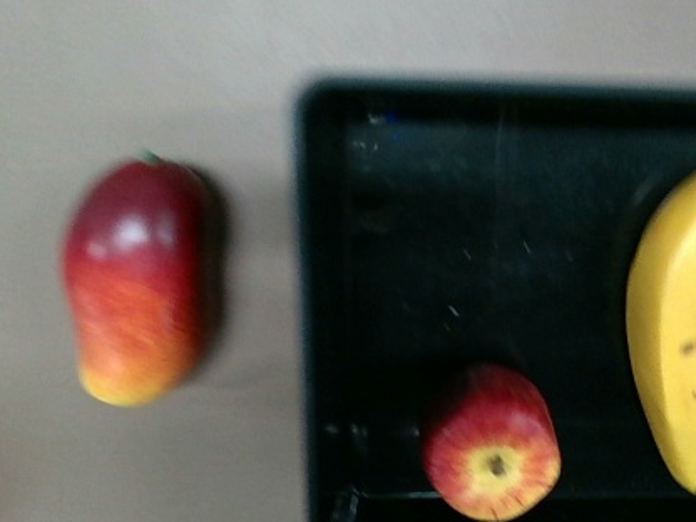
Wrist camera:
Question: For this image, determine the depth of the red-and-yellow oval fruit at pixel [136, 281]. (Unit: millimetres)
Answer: 285 millimetres

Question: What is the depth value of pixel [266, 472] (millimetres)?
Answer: 370 millimetres

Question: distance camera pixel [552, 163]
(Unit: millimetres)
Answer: 311 millimetres

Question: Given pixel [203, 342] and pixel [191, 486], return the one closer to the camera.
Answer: pixel [203, 342]

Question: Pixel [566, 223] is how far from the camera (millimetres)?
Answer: 318 millimetres

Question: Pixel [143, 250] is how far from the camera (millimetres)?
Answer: 283 millimetres

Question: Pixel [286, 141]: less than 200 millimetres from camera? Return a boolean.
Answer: false

